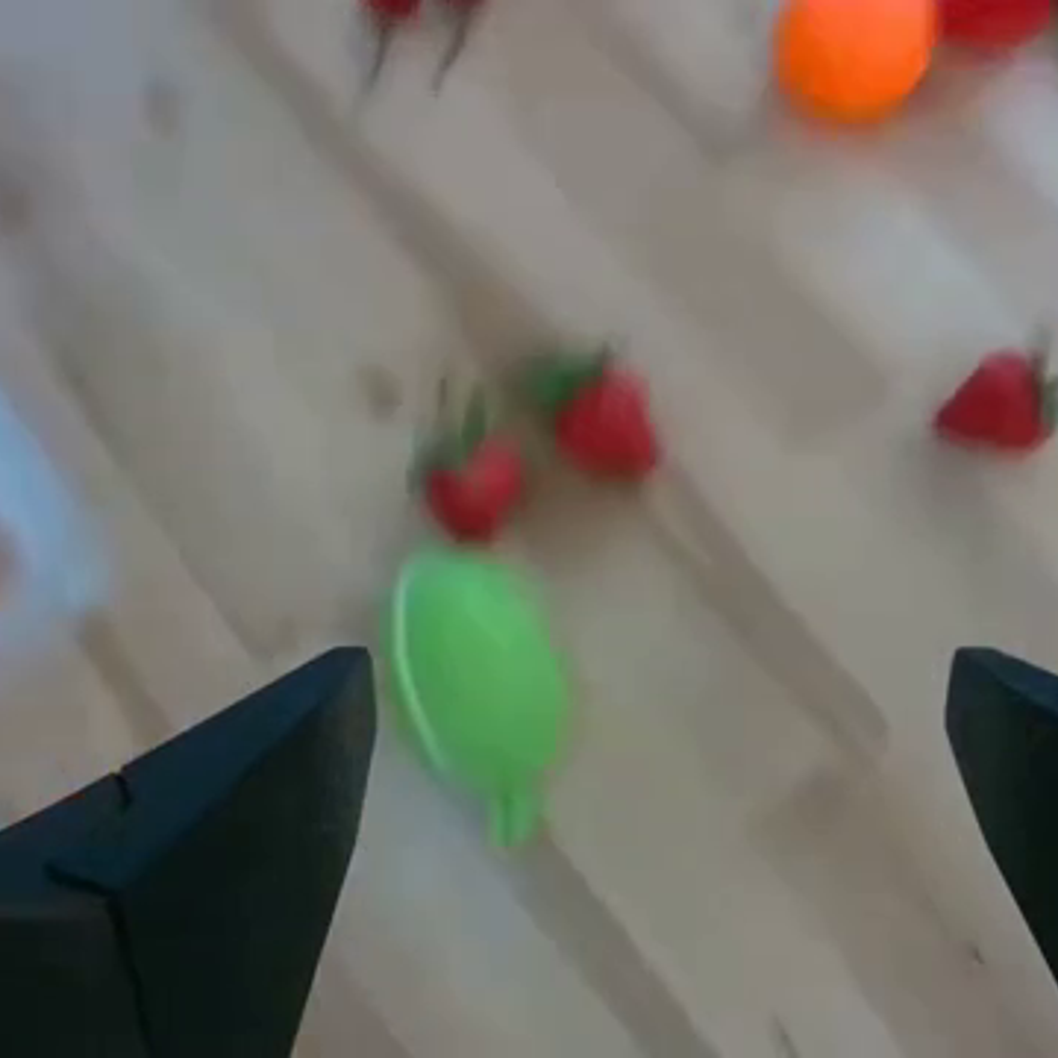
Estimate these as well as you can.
Suppose you set the lime-green oval fruit seen at (480,680) and the red fruit seen at (474,489) one over the other. Which one could fully conceal the other beneath it, the red fruit seen at (474,489) or the lime-green oval fruit seen at (480,680)? the lime-green oval fruit
Suppose the image is a map with north at the bottom. Is the lime-green oval fruit seen at (480,680) north of the orange seen at (853,77)? yes
To tow the red fruit seen at (474,489) farther from the orange seen at (853,77), which way should the robot drag it, left or right? left
Counting items across the picture from one side, which side, right or left, should you count from for the red fruit seen at (474,489) to be counted after the orange seen at (853,77)? right
